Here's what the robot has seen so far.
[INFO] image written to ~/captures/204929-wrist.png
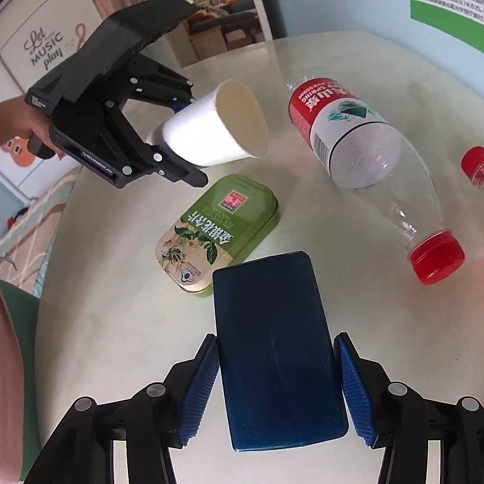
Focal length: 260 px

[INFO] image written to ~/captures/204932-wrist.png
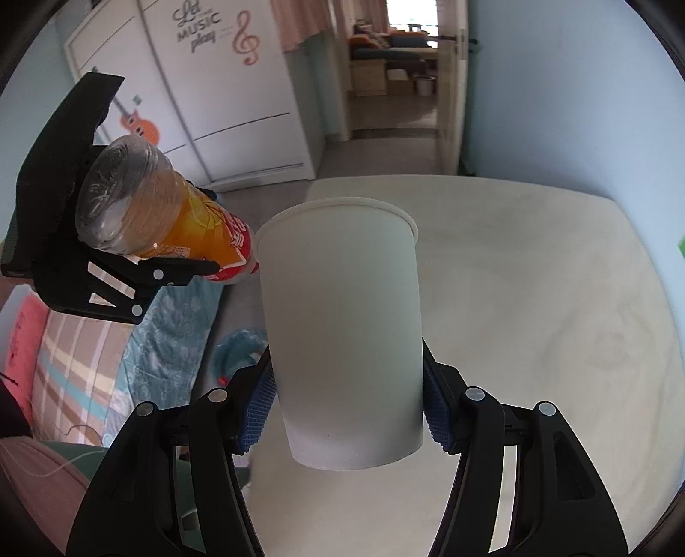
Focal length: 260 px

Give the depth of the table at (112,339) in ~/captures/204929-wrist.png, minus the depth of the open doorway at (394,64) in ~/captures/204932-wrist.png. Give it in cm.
-218.8 centimetres
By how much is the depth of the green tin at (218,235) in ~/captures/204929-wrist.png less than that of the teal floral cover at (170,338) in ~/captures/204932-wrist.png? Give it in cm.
60.7 centimetres
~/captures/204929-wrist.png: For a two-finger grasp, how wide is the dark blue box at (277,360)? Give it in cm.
4.9 centimetres
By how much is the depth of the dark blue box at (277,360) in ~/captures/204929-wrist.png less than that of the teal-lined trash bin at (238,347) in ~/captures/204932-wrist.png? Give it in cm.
73.9 centimetres
